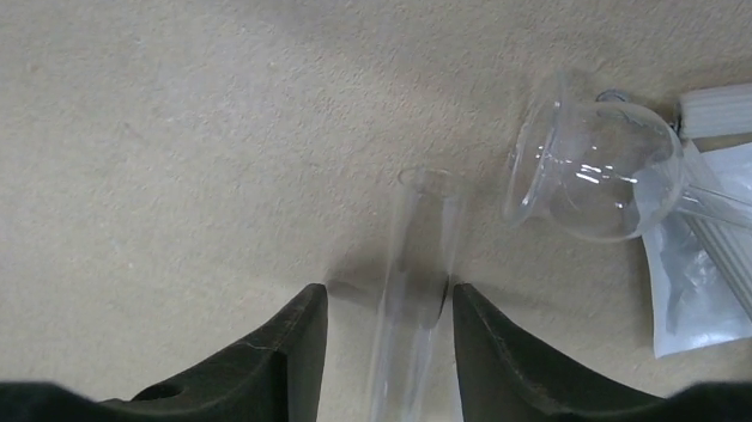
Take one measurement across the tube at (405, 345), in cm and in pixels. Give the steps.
Actual size: about 1.8 cm
Edges: (374, 341), (431, 349)
Apparent size = sqrt((431 - 374)^2 + (349 - 341)^2) = 58 px
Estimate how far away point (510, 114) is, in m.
0.126
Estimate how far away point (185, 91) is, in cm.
13.1
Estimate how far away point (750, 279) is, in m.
0.132
